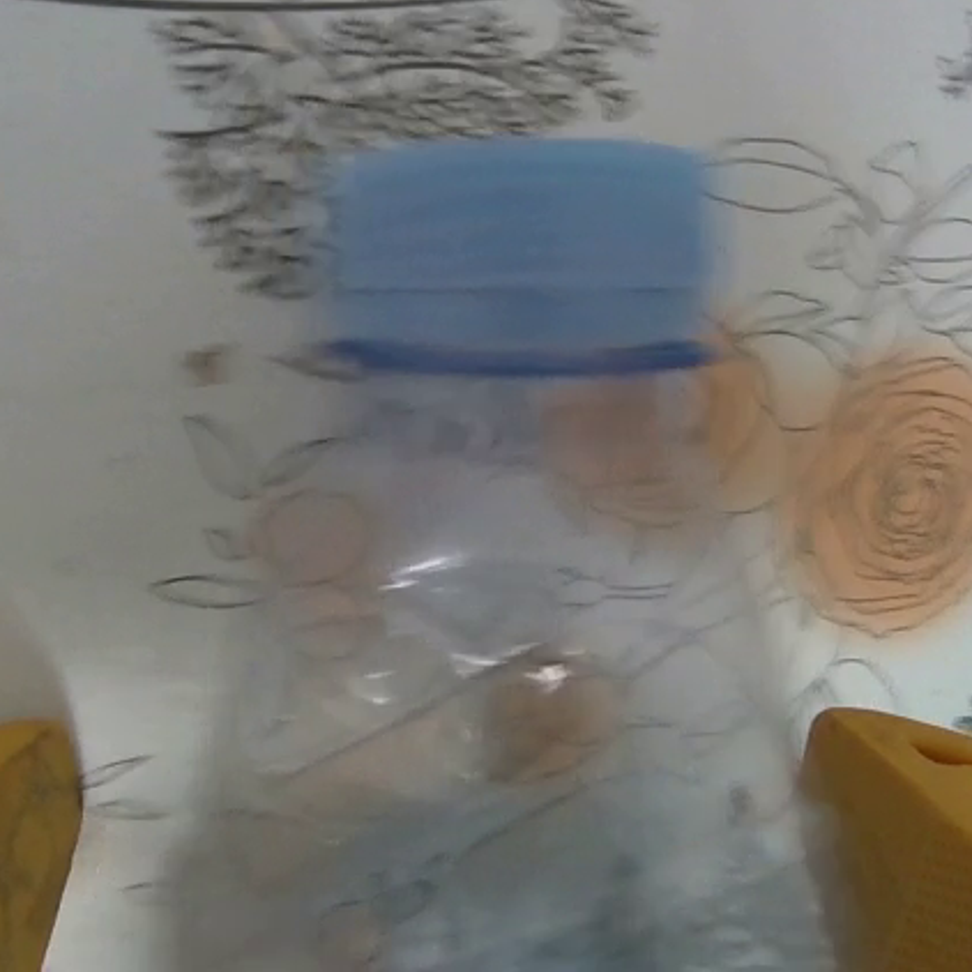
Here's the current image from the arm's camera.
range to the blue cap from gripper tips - 0.05 m
